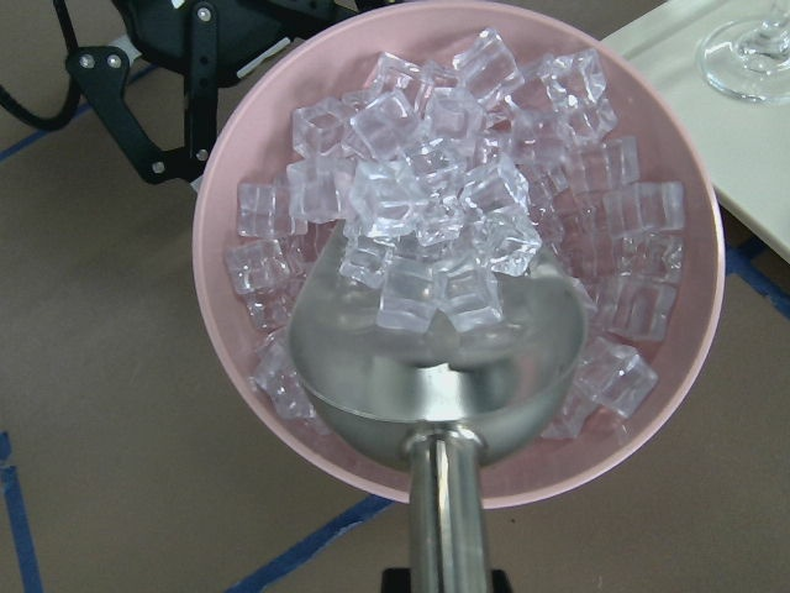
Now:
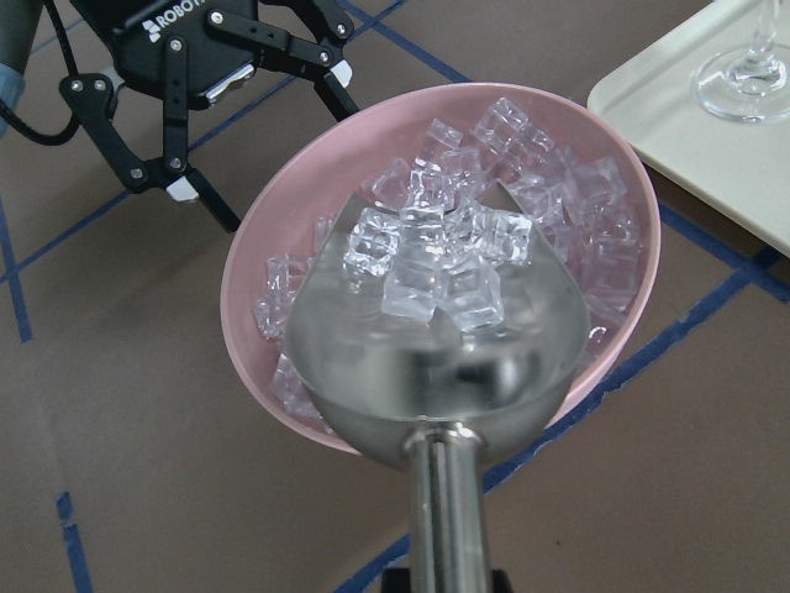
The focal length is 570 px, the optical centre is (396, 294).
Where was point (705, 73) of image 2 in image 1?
[713, 42]
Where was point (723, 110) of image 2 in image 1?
[726, 85]
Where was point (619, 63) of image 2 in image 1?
[624, 21]
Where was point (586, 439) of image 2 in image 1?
hidden
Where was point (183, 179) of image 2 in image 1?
moved
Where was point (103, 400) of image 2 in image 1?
[47, 338]
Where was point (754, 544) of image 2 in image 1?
[706, 537]
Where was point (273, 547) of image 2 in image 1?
[222, 505]
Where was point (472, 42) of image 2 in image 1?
out of view
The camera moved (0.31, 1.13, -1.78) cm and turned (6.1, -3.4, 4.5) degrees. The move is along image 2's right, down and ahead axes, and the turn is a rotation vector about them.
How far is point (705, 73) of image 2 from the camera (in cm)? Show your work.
Match in image 1: (713, 42)
Lens distortion: small
Without the rotation = (713, 42) rotated by (-6.1, 3.4, -4.5) degrees = (725, 80)
Shift in x = 725 - 705 = 20 px
Pixels from centre = 725 - 396 = 329 px
Depth = (focal length * move right - pixels from centre * move ahead) / shift = (570 * 0.31 - 329 * (-1.78)) / 20 = (176.7 - (-585.62)) / 20 = 762.32 / 20 = 38.1 cm
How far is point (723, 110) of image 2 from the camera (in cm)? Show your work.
Match in image 1: (726, 85)
Lens distortion: small
Without the rotation = (726, 85) rotated by (-6.1, 3.4, -4.5) degrees = (745, 119)
Shift in x = 745 - 723 = 22 px
Pixels from centre = 745 - 396 = 349 px
Depth = (focal length * move right - pixels from centre * move ahead) / shift = (570 * 0.31 - 349 * (-1.78)) / 22 = (176.7 - (-621.22)) / 22 = 797.92 / 22 = 36.3 cm
